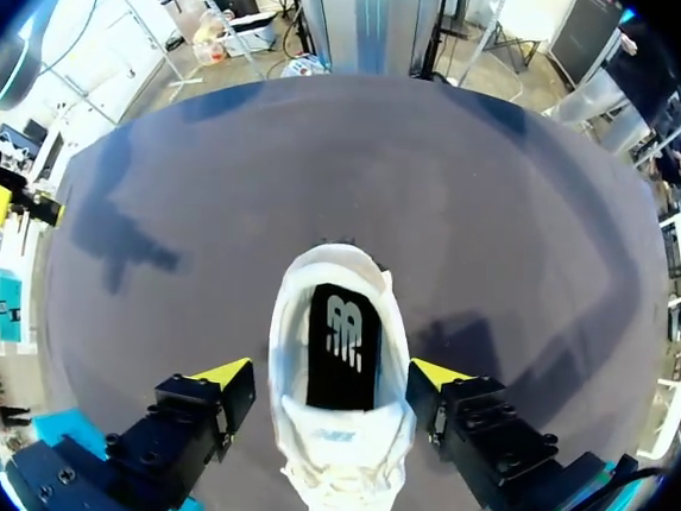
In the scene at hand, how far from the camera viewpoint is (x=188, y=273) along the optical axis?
0.824 feet

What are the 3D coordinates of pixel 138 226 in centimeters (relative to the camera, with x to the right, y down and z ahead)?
(-28.8, -4.6, 27.3)

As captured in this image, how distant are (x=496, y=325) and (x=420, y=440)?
0.142 metres

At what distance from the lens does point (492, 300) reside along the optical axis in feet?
0.731

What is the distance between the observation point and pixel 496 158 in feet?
0.841

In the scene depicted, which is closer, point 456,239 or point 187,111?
point 456,239

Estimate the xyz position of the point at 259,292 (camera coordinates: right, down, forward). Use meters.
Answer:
(-0.081, 0.037, 0.241)

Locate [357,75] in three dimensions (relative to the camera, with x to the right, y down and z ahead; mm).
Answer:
(26, -263, 298)

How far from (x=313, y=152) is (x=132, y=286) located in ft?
0.978

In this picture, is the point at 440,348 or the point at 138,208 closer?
the point at 440,348

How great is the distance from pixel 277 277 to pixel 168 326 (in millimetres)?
155

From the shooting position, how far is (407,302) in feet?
0.752

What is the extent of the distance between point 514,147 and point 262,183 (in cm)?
33.1

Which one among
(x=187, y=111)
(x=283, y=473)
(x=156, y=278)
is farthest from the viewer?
(x=187, y=111)

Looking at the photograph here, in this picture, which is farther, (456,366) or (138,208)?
(138,208)

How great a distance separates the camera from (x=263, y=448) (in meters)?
0.204

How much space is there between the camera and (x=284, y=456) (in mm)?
201

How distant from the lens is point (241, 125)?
291 millimetres

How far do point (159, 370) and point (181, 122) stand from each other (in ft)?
1.220

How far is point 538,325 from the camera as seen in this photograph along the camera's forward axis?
211mm

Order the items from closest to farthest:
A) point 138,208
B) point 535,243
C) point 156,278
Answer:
point 535,243 < point 156,278 < point 138,208

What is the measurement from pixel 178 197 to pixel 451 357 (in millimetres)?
369

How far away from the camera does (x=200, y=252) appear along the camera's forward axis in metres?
0.255
